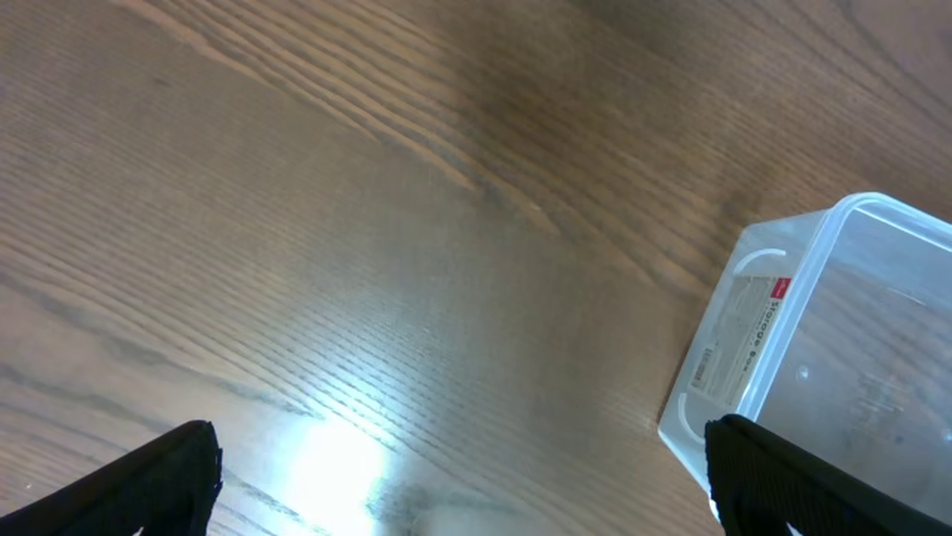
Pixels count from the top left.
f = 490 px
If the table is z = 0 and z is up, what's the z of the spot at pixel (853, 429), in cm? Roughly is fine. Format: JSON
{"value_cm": 0}
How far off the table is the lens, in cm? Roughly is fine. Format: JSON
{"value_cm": 33}
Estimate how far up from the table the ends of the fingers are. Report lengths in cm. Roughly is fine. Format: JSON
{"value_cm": 23}
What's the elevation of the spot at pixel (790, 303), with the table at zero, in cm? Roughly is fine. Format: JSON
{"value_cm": 10}
